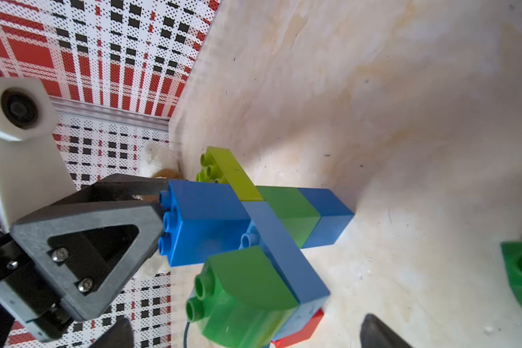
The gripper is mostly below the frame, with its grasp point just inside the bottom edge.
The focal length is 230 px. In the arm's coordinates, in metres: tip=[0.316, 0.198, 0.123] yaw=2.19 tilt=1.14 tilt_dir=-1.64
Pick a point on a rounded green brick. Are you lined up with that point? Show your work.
Rounded green brick: at (241, 296)
Spot straight below the gripper: (243, 333)
Gap right in the image ≈ 0.010 m
Gap up in the image ≈ 0.016 m
Image right, in the arm's axes = (cos(yaw), sin(yaw)) = (cos(2.19), sin(2.19)) = (-0.580, 0.814)
Image up, in the arm's axes = (-sin(yaw), cos(yaw)) = (-0.814, -0.580)
Move = gap right × image right + gap up × image up = 0.010 × (-0.580, 0.814) + 0.016 × (-0.814, -0.580) = (-0.019, -0.001) m
New position = tip + move = (0.316, 0.198) + (-0.019, -0.001) = (0.297, 0.197) m
Distance to move = √((-0.019)² + (-0.001)²) = 0.019 m
Lined up (within 0.02 m)? 0.019 < 0.02, so yes
